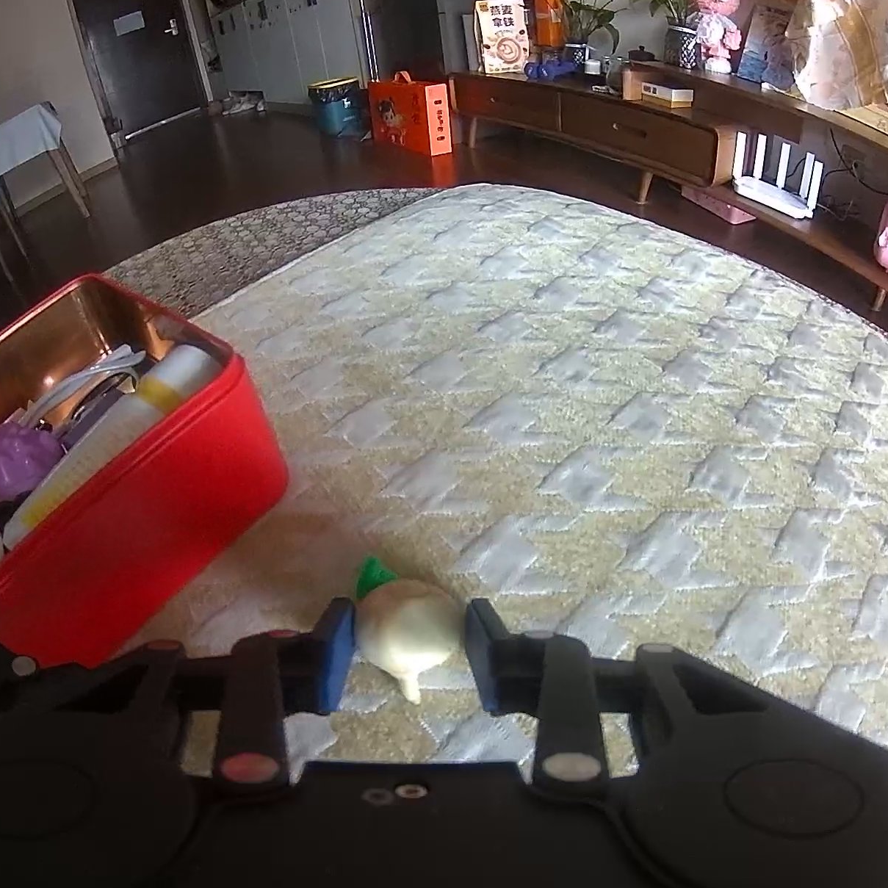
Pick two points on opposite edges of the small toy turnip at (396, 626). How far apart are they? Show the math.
True size ≈ 2.7 cm
Opposite edges: (367, 663), (430, 584)
Size in the image = √((430 - 367)² + (663 - 584)²) = 101 px
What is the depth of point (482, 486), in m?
0.206
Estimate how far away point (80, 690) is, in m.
0.070
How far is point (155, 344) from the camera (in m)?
0.245
